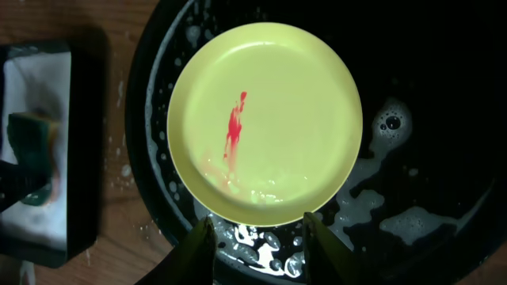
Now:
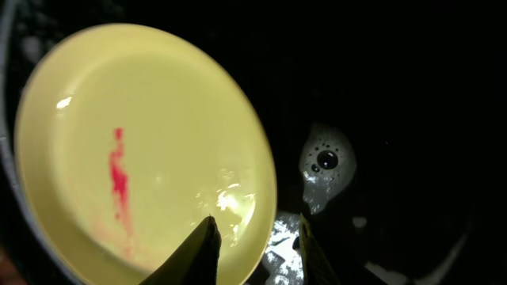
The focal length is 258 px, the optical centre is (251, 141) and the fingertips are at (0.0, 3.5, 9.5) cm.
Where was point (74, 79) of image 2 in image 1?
[222, 55]
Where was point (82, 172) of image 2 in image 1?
[207, 120]
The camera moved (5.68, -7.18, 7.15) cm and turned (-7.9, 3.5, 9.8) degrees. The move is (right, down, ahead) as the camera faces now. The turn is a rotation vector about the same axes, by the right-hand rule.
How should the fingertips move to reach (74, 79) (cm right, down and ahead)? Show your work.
Same point in image 1: (222, 55)
Lens distortion: small
Corrected for the turn = (222, 55) rotated by (7.9, -3.5, -9.8) degrees = (185, 20)
Shift in x = 185 - 74 = 111 px
Pixels from centre = 185 - 251 = -66 px
Depth = (focal length * move right - pixels from centre * move ahead) / shift = (258 * 5.68 - (-66) * 7.15) / 111 = (1465.44 - (-471.9)) / 111 = 1937.34 / 111 = 17.5 cm
Right of the camera: about -12.2 cm
Down from the camera: about -4.3 cm
Offset = (right, down, depth) - fingertips = (-12.2, -4.3, 17.5) - (0.0, 3.5, 9.5) = (-12.2, -7.8, 8.0) cm
Between the fingers? no
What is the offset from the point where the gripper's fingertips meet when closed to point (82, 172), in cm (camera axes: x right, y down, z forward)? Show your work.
Same point in image 1: (207, 120)
Lens distortion: small
Corrected for the turn = (207, 120) rotated by (7.9, -3.5, -9.8) degrees = (183, 93)
Shift in x = 183 - 82 = 101 px
Pixels from centre = 183 - 251 = -68 px
Depth = (focal length * move right - pixels from centre * move ahead) / shift = (258 * 5.68 - (-68) * 7.15) / 101 = (1465.44 - (-486.2)) / 101 = 1951.64 / 101 = 19.3 cm
Right of the camera = (x - centre x) * depth / focal length = (82 - 251) * 19.3 / 258 = -12.6 cm
Down from the camera = (y - centre y) * depth / focal length = (172 - 141) * 19.3 / 258 = 2.3 cm
Offset = (right, down, depth) - fingertips = (-12.6, 2.3, 19.3) - (0.0, 3.5, 9.5) = (-12.6, -1.2, 9.8) cm
Between the fingers? no
